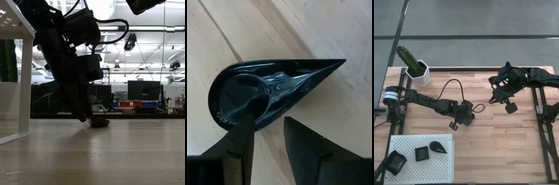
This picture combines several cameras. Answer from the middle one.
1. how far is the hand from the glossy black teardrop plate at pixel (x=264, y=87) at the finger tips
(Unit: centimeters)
About 2.4 cm.
